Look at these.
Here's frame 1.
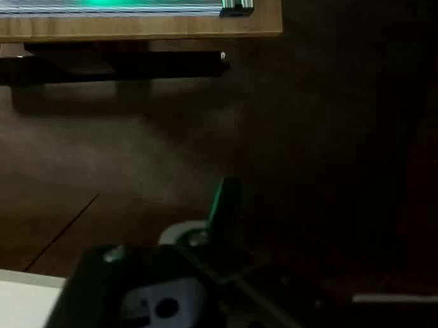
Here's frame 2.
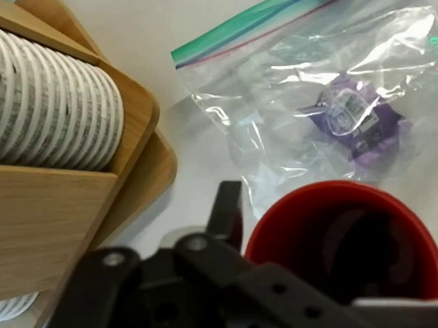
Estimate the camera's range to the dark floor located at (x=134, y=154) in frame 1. Estimated at 1.45 m.
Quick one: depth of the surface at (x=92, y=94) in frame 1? Somewhere near 1.42 m.
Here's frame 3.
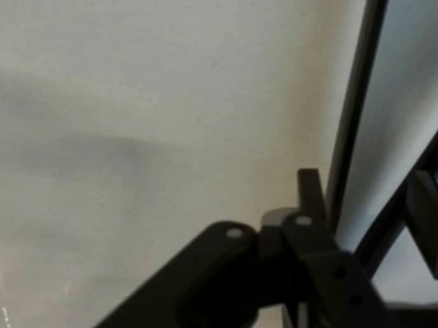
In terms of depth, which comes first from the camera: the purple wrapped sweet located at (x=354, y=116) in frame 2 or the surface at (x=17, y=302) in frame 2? That would be the purple wrapped sweet located at (x=354, y=116) in frame 2.
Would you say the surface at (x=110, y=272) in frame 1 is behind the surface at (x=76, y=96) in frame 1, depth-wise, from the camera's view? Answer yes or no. No
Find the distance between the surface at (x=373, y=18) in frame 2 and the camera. About 0.30 m.
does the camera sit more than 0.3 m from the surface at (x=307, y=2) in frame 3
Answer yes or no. No
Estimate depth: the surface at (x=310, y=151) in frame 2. Approximately 0.32 m.
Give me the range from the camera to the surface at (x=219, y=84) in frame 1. Around 1.45 m.
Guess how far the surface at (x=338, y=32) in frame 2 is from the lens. 0.31 m, roughly.
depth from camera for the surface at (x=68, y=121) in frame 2 About 0.30 m from the camera.
